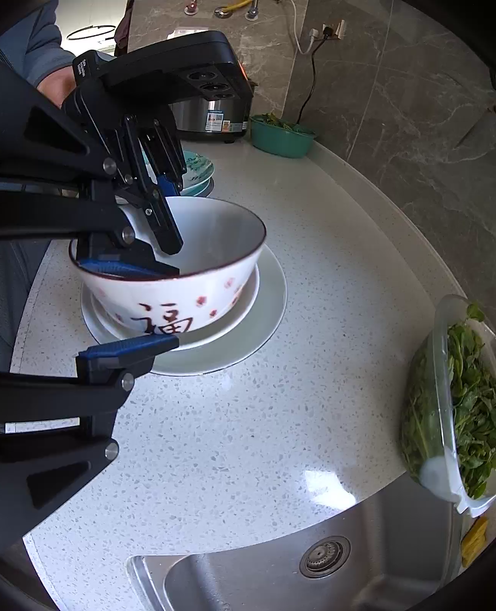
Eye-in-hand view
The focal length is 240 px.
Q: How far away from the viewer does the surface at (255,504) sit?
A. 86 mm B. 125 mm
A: B
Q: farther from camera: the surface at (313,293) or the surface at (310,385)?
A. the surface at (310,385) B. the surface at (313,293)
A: B
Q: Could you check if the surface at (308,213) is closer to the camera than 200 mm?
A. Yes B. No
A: B
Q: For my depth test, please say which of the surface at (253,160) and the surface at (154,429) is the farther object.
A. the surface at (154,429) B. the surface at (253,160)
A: B
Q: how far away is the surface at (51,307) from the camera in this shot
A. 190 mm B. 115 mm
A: A
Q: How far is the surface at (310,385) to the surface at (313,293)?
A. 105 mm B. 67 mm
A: A
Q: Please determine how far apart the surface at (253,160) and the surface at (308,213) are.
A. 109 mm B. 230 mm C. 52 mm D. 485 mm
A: B
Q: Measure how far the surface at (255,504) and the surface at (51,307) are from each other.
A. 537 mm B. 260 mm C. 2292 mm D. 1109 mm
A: B
